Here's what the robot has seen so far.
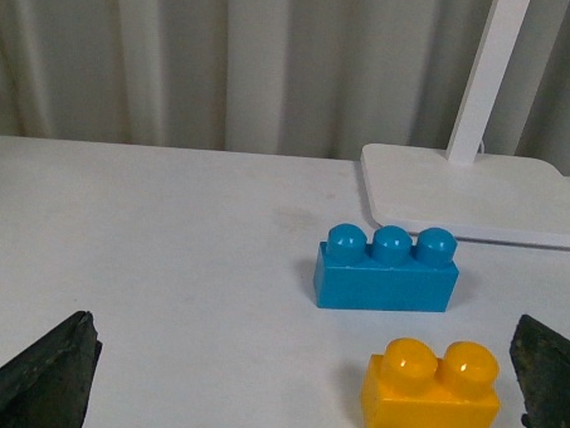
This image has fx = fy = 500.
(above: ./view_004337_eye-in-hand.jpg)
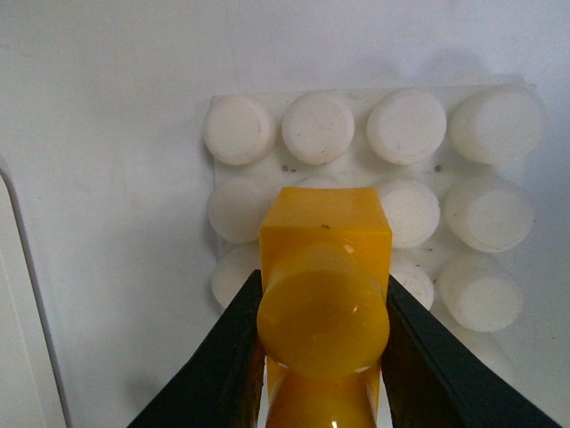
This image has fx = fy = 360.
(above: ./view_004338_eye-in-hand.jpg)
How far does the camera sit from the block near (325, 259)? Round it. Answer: 8 centimeters
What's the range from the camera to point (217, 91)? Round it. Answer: 15 centimeters
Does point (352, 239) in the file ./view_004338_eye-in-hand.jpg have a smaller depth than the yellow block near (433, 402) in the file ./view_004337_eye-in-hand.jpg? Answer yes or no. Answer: yes
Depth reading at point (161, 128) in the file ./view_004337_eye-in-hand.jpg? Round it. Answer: 61 centimeters
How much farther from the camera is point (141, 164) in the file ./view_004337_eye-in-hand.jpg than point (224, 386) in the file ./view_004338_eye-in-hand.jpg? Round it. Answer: 48 centimeters
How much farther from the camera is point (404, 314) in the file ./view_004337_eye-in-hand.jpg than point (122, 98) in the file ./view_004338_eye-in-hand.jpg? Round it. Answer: 21 centimeters
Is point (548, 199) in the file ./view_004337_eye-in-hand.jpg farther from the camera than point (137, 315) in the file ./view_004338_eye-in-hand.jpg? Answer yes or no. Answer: yes
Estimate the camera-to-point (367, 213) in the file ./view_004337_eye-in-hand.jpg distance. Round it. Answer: 49 centimeters
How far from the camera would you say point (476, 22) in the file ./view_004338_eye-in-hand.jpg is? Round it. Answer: 13 centimeters
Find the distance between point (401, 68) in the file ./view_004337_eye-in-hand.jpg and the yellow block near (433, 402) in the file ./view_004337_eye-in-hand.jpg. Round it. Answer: 43 centimeters
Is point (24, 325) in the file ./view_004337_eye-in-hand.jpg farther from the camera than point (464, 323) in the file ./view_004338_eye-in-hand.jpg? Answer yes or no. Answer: yes
